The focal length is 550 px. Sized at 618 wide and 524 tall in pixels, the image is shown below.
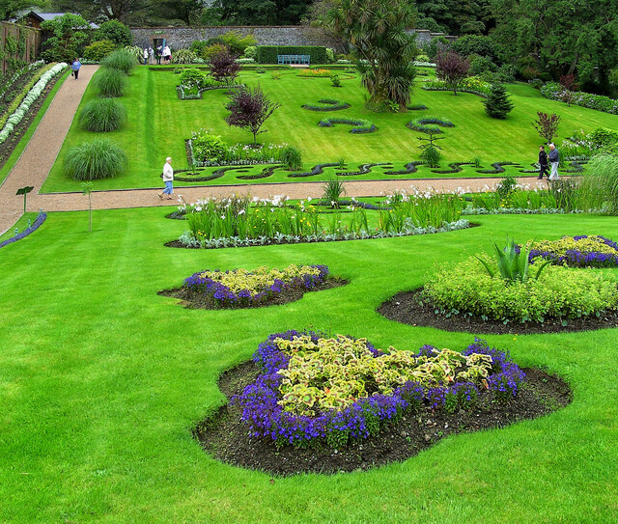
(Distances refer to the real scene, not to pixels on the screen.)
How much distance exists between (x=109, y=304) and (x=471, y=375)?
4580 millimetres

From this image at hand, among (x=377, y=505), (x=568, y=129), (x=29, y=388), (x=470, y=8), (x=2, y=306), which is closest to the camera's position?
(x=377, y=505)

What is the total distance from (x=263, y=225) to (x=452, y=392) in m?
7.32

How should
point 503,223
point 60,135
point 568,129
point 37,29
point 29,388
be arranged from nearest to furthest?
point 29,388 < point 503,223 < point 60,135 < point 568,129 < point 37,29

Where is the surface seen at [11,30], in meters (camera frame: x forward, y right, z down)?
(33.47, -18.04, -14.04)

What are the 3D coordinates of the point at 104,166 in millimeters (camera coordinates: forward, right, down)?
(20719, -7658, -3585)

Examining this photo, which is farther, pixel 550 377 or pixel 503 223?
pixel 503 223

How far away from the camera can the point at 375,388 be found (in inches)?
179

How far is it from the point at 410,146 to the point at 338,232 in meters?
16.9

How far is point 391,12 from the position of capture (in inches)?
1115

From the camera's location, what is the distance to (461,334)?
559cm

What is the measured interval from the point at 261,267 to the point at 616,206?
9.41 metres

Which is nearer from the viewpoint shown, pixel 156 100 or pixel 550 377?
pixel 550 377

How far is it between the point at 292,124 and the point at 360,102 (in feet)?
20.1

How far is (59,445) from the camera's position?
3.82 m

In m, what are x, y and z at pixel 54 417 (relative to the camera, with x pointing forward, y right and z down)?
(4.18, -1.93, 1.18)

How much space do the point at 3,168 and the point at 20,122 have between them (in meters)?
6.24

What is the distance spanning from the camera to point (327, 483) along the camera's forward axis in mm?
3383

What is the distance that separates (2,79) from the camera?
3019cm

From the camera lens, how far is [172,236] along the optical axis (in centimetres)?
1211

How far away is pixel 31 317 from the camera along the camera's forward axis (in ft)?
21.4

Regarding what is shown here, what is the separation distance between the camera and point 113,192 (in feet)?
62.6

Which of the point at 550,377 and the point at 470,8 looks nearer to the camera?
the point at 550,377
